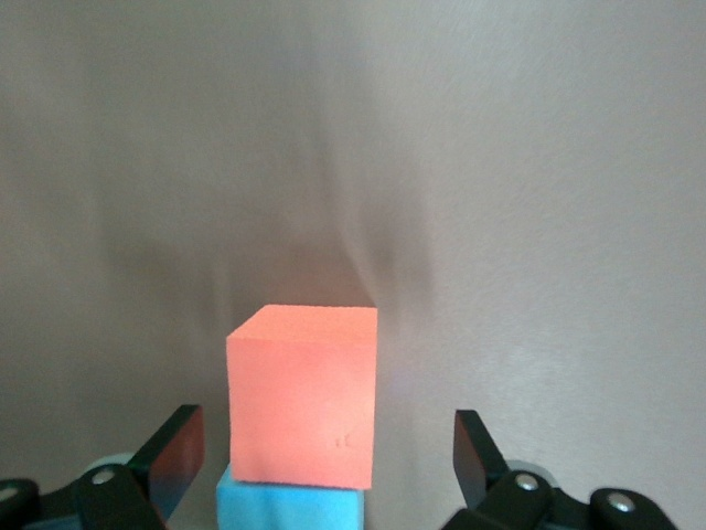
Input: where's the orange block at pixel (303, 398) from the tool tip, lateral vertical and depth
Output: Roughly 0.010 metres to the left, 0.014 metres up and 0.000 metres back.
Input: Is the arm lined up on the blue block at pixel (288, 504), give or take 0.02 metres? True or false?
Output: false
Input: From the camera, how far is the blue block at pixel (288, 504)?
Output: Approximately 0.172 metres.
